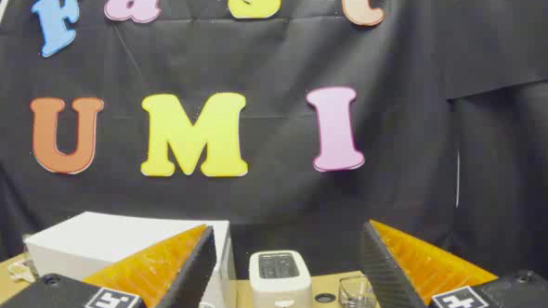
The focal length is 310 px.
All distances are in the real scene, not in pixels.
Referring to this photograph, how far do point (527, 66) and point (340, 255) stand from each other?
0.86 m

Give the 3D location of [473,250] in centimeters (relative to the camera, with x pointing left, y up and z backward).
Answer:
(-64.5, -39.1, -77.6)

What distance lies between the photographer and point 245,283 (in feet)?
2.70

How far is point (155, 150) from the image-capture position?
0.92 m

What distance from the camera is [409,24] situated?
2.992ft

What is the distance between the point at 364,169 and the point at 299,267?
1.443 ft

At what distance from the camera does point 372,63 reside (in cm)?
90.9

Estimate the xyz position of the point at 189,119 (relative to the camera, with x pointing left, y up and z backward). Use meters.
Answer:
(0.277, 0.123, -0.934)

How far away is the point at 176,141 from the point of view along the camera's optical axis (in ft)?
3.05

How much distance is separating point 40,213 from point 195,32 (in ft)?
3.13

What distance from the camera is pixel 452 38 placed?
0.81m

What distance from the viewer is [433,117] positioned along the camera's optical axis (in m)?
0.90

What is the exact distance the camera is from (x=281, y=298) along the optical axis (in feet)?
1.75

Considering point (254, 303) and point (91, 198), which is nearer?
point (254, 303)

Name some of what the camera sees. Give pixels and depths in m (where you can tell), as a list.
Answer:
- small glass cup (358, 297)
- toaster (281, 289): 0.539 m
- microwave oven (98, 248): 0.506 m

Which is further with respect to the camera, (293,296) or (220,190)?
(220,190)

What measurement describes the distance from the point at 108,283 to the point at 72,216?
40.17 inches

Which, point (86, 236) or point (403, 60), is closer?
point (86, 236)
